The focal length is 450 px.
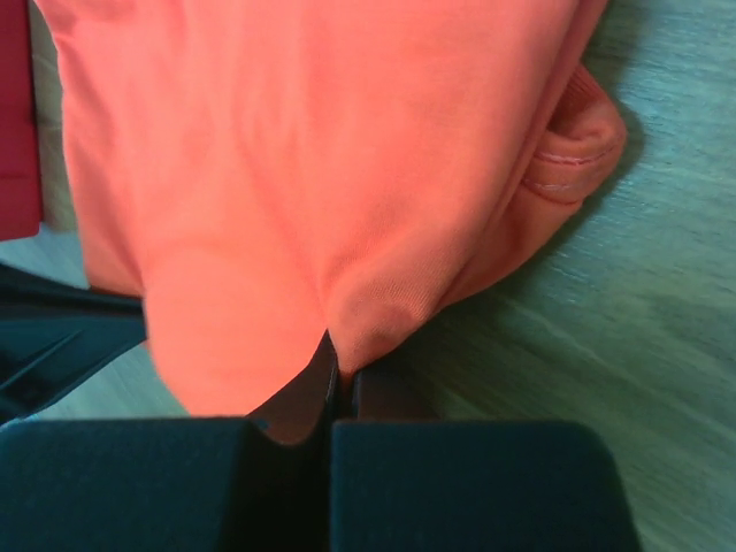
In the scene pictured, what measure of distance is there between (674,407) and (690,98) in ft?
0.23

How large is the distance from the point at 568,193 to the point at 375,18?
0.07 metres

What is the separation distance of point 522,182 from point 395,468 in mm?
92

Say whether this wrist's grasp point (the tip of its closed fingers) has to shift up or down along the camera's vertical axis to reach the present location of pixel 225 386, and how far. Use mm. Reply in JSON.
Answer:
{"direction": "down", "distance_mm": 27}

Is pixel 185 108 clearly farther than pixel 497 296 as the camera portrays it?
Yes

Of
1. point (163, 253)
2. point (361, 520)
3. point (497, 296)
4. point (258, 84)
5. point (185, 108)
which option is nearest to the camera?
point (361, 520)

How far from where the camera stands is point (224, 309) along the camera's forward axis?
191 mm

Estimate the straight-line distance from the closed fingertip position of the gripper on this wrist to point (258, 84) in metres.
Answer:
0.10

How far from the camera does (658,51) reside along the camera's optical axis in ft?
0.32

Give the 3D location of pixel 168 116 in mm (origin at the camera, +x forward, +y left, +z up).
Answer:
(198, 90, 72)

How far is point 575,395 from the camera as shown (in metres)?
0.12

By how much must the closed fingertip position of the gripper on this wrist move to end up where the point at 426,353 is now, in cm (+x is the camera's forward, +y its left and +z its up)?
(0.4, -2.5, -0.6)

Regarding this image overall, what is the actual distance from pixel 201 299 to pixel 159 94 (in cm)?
9.3

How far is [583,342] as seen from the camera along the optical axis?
0.391 ft

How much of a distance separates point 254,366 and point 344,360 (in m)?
0.09

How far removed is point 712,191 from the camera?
0.313 feet

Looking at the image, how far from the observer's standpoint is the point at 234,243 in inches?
7.22

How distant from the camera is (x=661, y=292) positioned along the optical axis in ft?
0.34

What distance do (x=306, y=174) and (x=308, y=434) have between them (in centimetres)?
10.1

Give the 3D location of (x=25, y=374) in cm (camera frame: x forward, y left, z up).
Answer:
(23.4, 18.1, -5.0)

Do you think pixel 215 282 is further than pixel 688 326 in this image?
Yes

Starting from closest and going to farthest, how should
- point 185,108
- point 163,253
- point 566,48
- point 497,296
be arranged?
point 566,48 < point 497,296 < point 185,108 < point 163,253

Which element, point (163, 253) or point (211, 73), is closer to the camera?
point (211, 73)

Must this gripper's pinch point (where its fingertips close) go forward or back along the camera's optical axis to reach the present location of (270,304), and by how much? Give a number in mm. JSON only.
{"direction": "forward", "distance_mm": 24}

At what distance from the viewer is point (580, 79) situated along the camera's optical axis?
10.1cm

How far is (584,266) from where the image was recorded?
0.12 m

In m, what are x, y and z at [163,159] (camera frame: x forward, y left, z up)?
(0.205, 0.095, 0.055)
